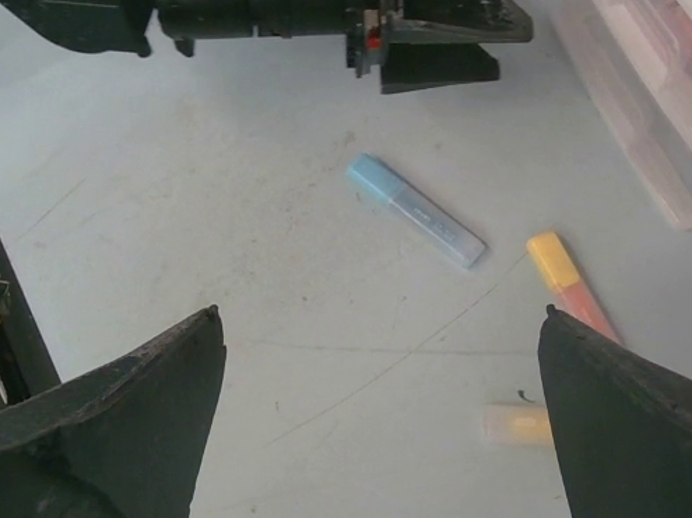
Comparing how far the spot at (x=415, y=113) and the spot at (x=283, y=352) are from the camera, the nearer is the spot at (x=283, y=352).
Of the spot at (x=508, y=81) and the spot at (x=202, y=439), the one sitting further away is the spot at (x=508, y=81).
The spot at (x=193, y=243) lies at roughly 45.4 cm from the camera.
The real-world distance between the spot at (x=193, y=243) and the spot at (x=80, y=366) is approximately 11.3 cm.
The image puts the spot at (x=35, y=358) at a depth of 43.0 cm.
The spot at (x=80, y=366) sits 42.1 cm from the camera.
